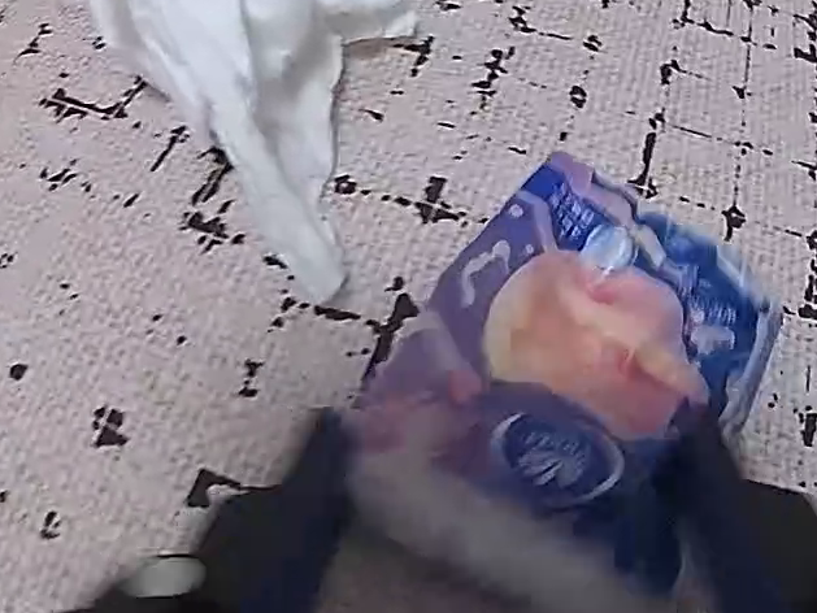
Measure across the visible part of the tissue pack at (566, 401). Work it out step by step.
True span ≈ 6.2 cm
Opposite edges: (480, 581), (659, 212)
Span in the image = sqrt((659 - 480)^2 + (581 - 212)^2) = 410 px
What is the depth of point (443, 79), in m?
0.185
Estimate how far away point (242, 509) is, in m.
0.085
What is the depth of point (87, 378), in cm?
12.9
